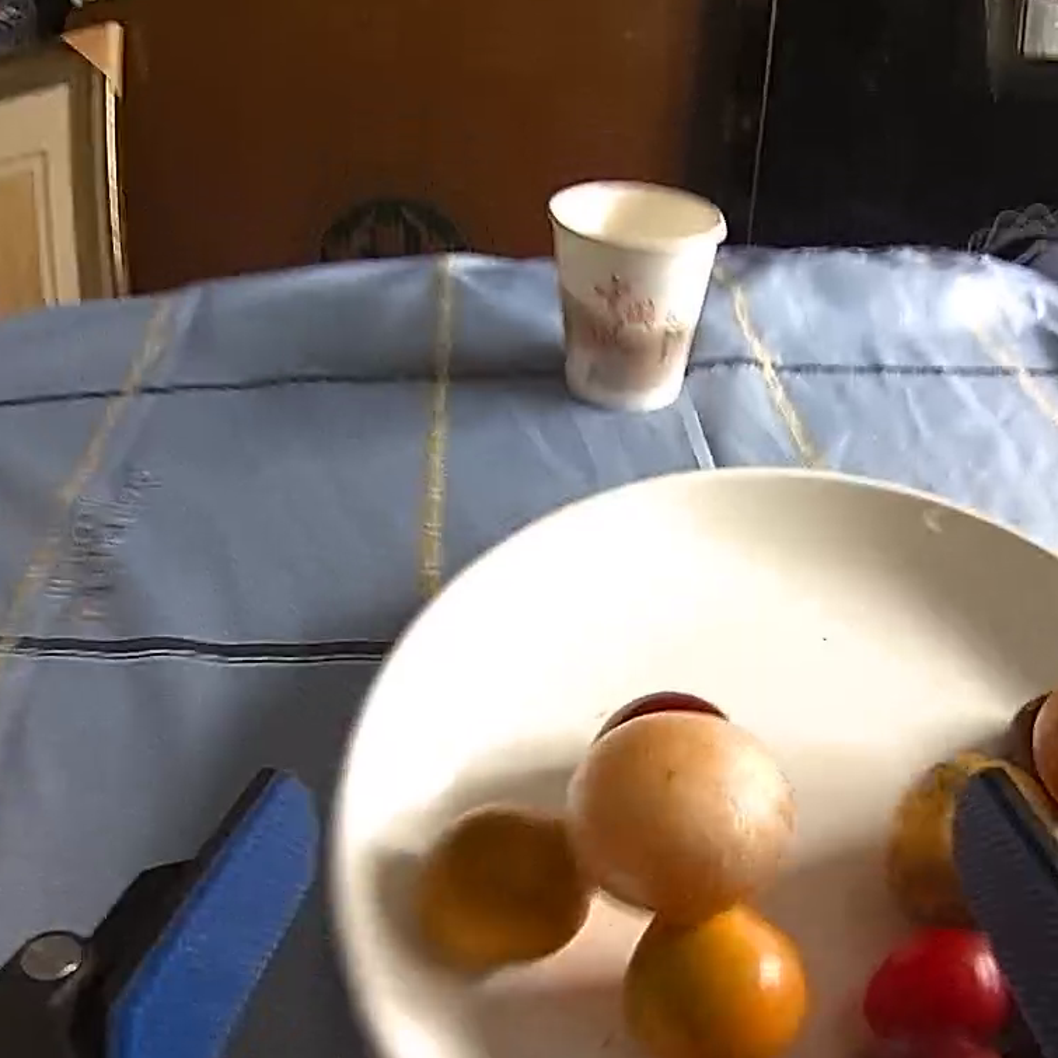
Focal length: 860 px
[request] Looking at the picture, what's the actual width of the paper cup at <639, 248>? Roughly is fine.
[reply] Looks like 60 mm.
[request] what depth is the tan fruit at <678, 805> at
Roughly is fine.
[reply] It's 162 mm away.
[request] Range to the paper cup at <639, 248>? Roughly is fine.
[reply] It's about 324 mm away.
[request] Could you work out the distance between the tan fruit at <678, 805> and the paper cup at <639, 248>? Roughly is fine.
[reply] My estimate is 233 mm.
